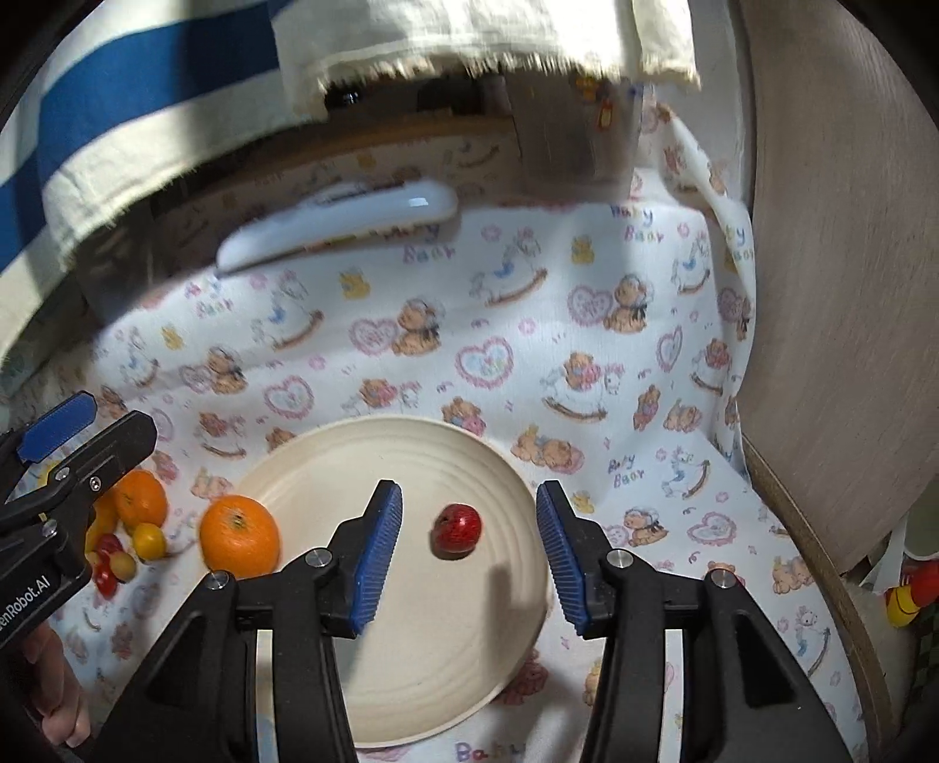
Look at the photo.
Input: How broad is the small red fruit at pixel [458, 528]?
Output: It's about 0.9 in across.
